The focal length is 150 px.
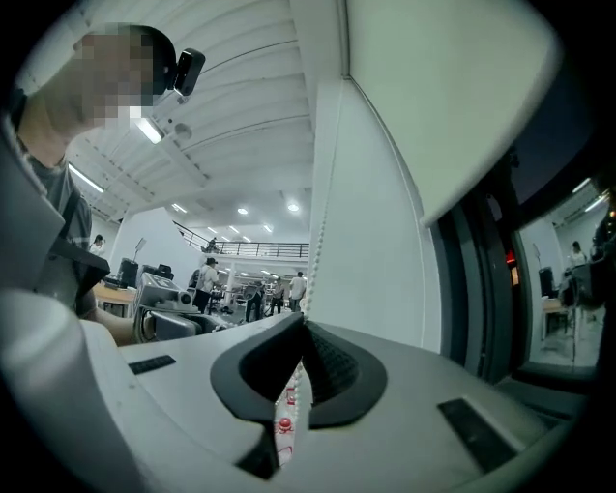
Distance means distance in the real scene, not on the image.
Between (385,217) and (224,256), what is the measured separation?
5076 millimetres

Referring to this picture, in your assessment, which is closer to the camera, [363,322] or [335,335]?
[335,335]

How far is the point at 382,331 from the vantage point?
0.667 feet

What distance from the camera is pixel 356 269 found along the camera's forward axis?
0.794ft

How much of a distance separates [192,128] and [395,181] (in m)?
2.067

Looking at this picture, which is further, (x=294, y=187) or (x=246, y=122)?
(x=294, y=187)

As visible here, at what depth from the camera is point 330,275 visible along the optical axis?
0.245 meters

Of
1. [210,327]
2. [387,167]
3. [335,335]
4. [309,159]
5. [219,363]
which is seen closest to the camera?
[219,363]

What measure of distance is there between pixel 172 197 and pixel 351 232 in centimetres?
313.3

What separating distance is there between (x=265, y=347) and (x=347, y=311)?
0.184 m

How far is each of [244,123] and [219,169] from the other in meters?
0.875

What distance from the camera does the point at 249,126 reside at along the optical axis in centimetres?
119.4

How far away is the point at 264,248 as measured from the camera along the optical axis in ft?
14.672

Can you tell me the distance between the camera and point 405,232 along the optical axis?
0.898 ft

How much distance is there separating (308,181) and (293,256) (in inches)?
119.70

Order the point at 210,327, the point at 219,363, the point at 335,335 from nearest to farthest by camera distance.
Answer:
the point at 219,363 → the point at 335,335 → the point at 210,327

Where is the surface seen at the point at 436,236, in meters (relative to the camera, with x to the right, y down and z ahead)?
(0.273, -0.021, 0.253)

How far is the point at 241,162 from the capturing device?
5.448 feet

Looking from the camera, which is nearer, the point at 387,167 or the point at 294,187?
the point at 387,167

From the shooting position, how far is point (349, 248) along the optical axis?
25.6 centimetres

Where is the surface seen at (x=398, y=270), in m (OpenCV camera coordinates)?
(0.158, 0.041, 0.229)

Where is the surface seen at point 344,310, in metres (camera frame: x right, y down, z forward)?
(0.060, 0.104, 0.223)

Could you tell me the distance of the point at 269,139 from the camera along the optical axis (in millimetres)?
1365
